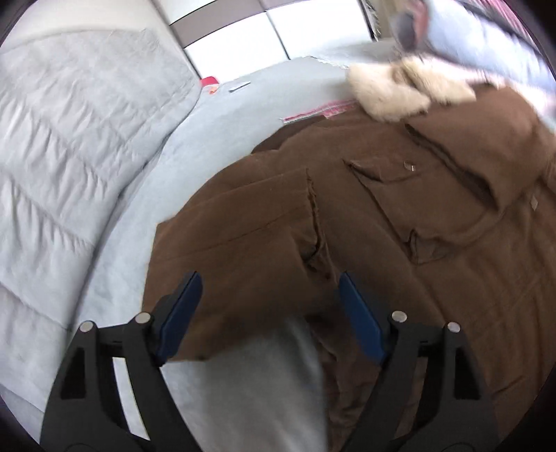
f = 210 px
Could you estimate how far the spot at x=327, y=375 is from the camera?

11.1 centimetres.

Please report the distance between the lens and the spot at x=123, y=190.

35.0 centimetres.

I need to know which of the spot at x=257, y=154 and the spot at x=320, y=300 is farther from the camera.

The spot at x=257, y=154.

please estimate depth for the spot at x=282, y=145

26.0 centimetres.

